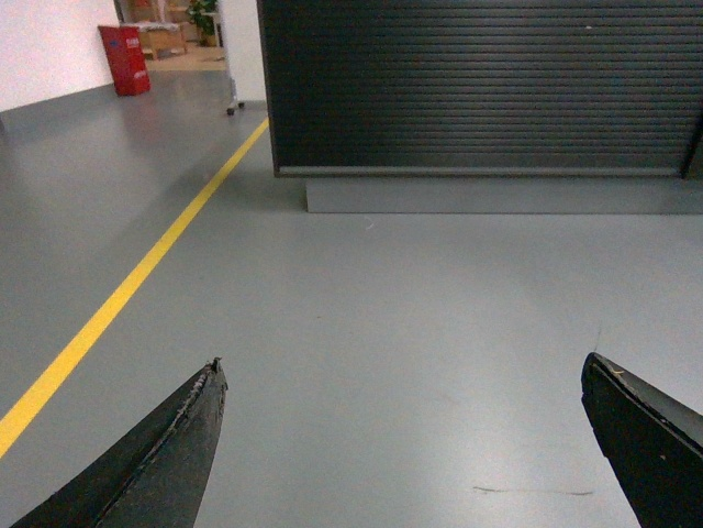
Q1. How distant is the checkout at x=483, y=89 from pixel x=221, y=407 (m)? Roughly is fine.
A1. 1.46 m

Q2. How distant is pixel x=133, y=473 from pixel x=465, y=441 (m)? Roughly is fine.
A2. 0.78 m

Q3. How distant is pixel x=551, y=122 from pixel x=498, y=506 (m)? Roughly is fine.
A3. 1.19 m

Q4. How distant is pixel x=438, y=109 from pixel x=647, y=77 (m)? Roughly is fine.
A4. 0.63 m

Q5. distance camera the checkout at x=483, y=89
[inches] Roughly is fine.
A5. 54 in

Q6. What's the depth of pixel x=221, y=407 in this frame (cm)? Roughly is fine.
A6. 10 cm

